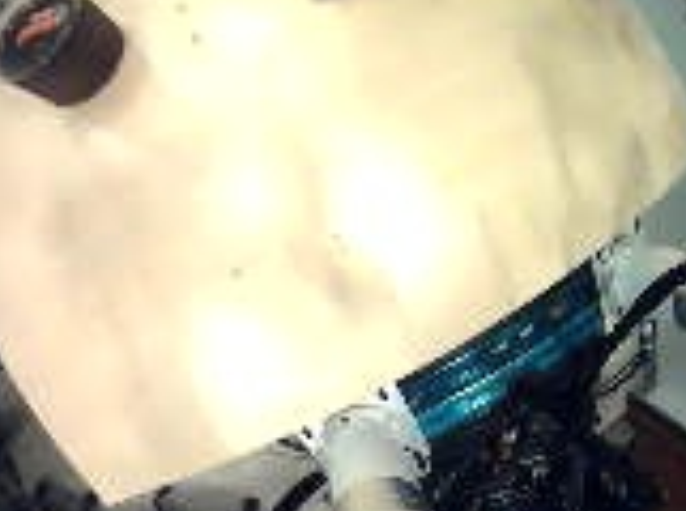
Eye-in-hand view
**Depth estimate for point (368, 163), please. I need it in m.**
Depth: 0.318 m.

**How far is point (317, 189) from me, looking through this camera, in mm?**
Estimated at 312 mm.

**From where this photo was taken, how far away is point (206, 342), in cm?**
The depth is 30.2 cm.

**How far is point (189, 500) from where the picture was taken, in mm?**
1035 mm or so.

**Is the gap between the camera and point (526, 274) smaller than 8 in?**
No

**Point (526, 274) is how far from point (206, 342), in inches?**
About 14.0 in, straight-line.

